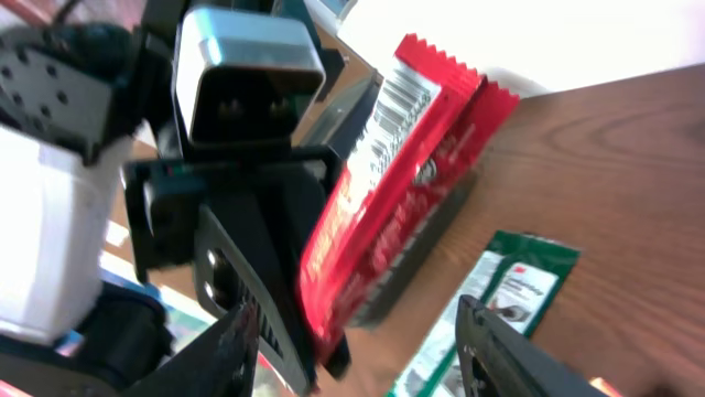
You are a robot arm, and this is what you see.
(1) Of right or left, which half of the picture contains the green package?
Solution: right
(2) Would a stick that only spans the distance from the camera to the green package be long enough to touch the red sachet at (422, 120) from the camera?
Solution: yes
(3) Imagine walking toward the camera from a point far beyond both objects along its line of sight. Which would you reach first, the red sachet at (422, 120) or the green package?
Solution: the green package
